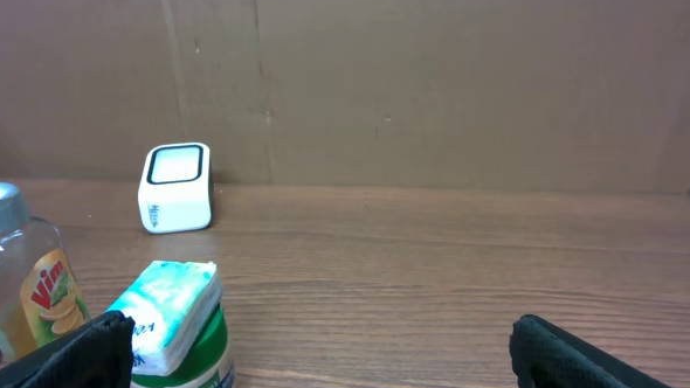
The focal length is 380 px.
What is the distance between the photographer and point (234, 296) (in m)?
0.388

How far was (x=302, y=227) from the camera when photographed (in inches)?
20.34

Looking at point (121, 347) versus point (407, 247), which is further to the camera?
point (407, 247)

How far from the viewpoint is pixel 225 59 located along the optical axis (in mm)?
573

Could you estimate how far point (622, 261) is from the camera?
440 millimetres

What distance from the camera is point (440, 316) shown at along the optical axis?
14.24 inches

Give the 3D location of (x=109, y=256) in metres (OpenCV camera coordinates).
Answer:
(-0.290, 0.077, 0.453)

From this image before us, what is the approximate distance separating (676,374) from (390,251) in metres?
0.267

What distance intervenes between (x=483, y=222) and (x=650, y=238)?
0.199 meters

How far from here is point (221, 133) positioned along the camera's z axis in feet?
2.054

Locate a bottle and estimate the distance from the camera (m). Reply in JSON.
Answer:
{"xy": [13, 277], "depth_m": 0.242}

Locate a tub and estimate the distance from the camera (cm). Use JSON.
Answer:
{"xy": [206, 358], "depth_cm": 23.0}

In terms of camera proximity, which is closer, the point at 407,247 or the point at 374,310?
the point at 374,310

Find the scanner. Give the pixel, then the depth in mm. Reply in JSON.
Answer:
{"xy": [177, 187], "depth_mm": 486}

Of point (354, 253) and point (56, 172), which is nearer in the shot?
point (354, 253)

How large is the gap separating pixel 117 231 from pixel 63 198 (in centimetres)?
18.9

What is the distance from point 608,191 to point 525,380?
2.080 feet

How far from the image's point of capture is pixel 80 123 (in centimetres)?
64.6

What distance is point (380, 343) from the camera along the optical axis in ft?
1.088

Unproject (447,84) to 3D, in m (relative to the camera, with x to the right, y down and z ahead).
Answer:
(0.149, -0.159, 0.558)
